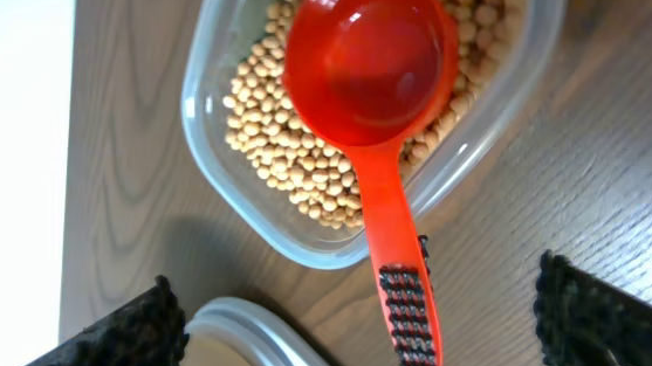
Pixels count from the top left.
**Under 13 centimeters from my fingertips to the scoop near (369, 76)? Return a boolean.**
true

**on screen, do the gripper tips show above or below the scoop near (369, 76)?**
below

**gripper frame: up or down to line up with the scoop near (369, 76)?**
up

